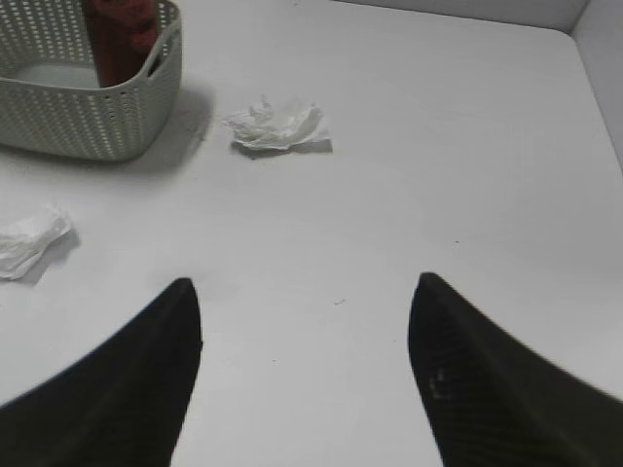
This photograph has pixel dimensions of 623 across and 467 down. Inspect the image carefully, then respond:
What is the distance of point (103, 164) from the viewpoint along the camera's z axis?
0.43 meters

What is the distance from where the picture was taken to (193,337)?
0.363ft

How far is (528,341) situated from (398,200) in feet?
0.50

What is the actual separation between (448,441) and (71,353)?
0.971ft

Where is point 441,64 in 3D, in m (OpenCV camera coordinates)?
(0.148, -0.175, 0.556)

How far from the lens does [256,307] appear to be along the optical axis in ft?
1.15

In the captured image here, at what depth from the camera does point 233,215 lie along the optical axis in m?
0.40

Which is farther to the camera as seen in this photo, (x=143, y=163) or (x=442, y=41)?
(x=442, y=41)

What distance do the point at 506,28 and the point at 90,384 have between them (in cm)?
66.3

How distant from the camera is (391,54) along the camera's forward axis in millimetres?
564

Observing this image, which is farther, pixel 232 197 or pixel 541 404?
pixel 232 197

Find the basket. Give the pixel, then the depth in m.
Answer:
[98,111], 0.366 m

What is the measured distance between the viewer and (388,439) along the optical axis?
297 millimetres

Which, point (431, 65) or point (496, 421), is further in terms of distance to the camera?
point (431, 65)

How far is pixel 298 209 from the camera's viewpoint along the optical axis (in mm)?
410

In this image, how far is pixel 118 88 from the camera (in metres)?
0.36

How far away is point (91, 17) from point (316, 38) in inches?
10.91

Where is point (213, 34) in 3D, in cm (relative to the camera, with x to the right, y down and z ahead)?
(-11.9, -21.6, 57.1)
